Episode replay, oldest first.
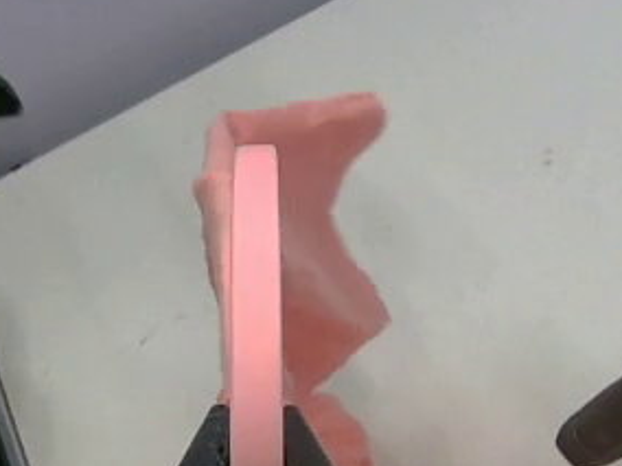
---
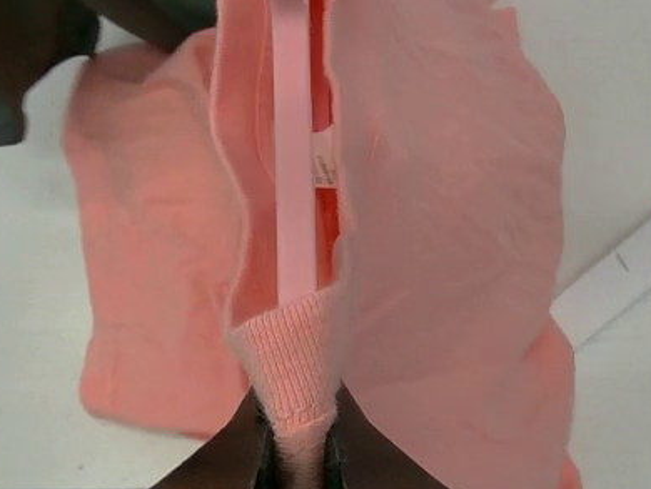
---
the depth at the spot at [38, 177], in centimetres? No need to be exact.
~48 centimetres
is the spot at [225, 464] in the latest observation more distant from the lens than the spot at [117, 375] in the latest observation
nope
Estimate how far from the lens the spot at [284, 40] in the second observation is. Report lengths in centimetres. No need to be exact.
~13 centimetres
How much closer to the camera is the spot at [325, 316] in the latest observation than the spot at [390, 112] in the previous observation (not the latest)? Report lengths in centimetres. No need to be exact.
65 centimetres
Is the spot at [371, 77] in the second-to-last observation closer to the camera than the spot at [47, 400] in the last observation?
nope
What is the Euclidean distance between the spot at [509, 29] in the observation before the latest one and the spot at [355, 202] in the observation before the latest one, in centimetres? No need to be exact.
~23 centimetres
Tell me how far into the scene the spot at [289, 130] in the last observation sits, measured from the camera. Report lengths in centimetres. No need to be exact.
~12 centimetres
